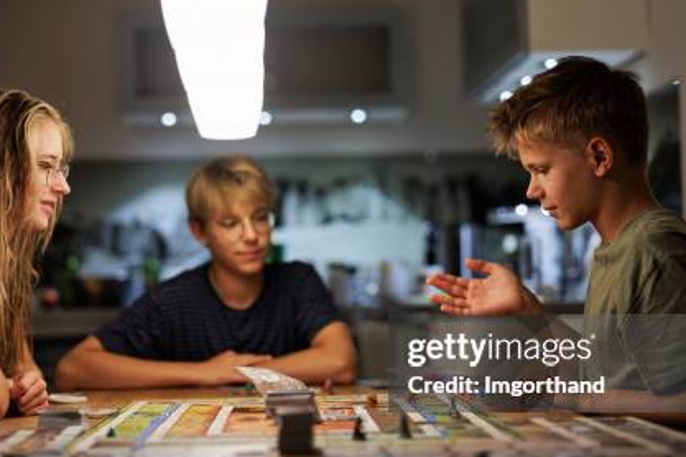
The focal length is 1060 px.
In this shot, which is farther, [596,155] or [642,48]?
[642,48]

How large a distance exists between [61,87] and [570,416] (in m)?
3.33

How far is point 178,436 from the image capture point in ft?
4.14

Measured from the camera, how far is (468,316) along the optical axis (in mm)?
1598

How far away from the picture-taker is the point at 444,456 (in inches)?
43.5

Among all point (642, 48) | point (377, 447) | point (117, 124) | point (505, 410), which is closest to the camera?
point (377, 447)

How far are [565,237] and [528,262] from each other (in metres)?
0.25

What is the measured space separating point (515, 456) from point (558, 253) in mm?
2761

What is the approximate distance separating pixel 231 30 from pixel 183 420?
58 cm

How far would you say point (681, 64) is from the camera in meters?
2.72

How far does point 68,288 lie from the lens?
418cm

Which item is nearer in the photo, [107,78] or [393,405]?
[393,405]

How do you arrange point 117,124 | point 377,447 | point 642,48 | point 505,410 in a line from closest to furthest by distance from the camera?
point 377,447, point 505,410, point 642,48, point 117,124

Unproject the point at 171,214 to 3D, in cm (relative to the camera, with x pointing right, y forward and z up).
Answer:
(-72, 446, 6)

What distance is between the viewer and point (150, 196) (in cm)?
445

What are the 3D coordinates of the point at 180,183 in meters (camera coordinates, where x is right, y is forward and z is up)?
(-0.68, 4.44, 0.19)

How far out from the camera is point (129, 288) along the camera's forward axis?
4147mm

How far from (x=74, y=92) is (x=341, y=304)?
1.38 m

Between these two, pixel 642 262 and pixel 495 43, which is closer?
pixel 642 262

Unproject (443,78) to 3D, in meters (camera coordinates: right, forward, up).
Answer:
(0.41, 4.39, 0.62)

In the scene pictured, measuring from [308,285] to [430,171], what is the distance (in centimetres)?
228

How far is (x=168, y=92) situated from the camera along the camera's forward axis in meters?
4.12

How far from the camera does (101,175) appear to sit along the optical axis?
4.44 meters
